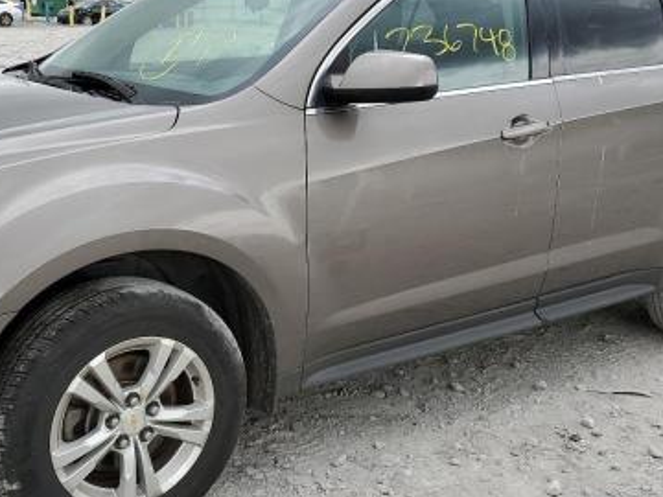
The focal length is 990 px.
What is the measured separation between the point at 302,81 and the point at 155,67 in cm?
62

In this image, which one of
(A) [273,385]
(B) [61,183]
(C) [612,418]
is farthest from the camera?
(C) [612,418]

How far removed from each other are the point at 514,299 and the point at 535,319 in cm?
16

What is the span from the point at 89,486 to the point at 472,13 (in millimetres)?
2106

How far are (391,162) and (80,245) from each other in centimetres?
109

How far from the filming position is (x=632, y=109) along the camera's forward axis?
3968mm

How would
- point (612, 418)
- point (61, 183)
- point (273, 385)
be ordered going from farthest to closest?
1. point (612, 418)
2. point (273, 385)
3. point (61, 183)

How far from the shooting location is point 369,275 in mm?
3249

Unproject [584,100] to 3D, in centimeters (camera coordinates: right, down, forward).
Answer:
(95, -56, 381)

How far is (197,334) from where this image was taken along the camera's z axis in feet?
9.36

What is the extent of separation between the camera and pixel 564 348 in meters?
4.64

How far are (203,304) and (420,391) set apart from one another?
147cm

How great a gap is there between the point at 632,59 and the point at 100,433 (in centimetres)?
262

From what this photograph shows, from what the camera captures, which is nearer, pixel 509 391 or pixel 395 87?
pixel 395 87

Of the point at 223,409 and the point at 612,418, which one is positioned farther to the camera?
the point at 612,418

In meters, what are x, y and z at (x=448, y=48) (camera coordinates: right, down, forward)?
(0.41, -0.70, 3.52)

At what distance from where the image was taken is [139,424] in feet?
9.22

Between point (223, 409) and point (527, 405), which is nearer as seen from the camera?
point (223, 409)

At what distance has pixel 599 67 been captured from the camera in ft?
12.9

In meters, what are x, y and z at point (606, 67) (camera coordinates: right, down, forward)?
(1.08, -0.71, 3.96)

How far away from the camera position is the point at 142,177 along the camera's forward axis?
2758mm

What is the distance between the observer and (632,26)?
4.13 metres

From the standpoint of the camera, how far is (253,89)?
3.06 metres
